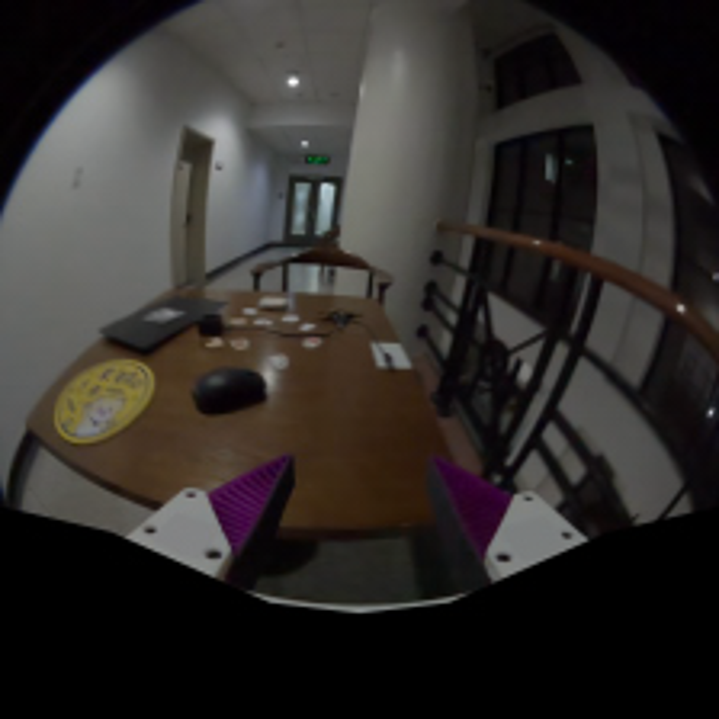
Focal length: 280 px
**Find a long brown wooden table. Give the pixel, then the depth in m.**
[322, 434], 0.3 m

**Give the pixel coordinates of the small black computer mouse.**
[229, 389]

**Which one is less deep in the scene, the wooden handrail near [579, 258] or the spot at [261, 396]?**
The spot at [261, 396]

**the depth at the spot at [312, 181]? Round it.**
5.7 m

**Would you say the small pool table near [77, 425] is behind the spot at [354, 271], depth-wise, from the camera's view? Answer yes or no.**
No small pool table visible

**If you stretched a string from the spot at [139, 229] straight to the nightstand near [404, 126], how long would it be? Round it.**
Not found

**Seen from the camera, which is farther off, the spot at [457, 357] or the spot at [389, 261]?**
The spot at [389, 261]

